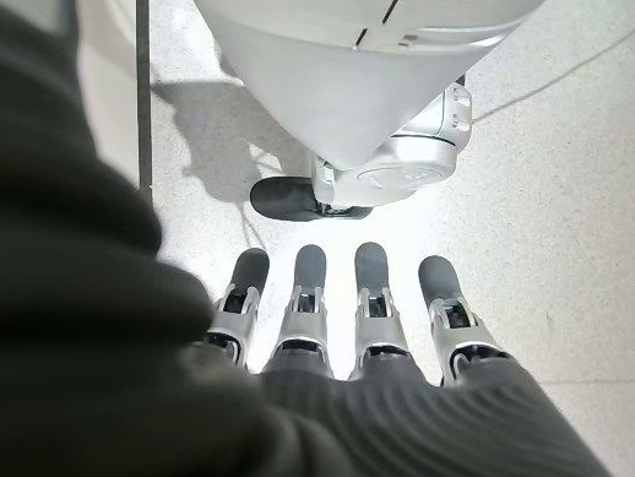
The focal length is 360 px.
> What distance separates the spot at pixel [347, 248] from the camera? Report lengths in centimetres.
About 51.0 centimetres.
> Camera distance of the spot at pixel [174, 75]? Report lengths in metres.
About 0.490 metres.
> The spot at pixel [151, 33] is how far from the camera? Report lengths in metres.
About 0.489 metres.
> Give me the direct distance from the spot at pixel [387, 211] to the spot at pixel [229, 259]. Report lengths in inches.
About 9.0 inches.
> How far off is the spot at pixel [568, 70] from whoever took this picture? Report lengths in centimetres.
About 53.1 centimetres.
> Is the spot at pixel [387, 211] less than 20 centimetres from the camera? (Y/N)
N.
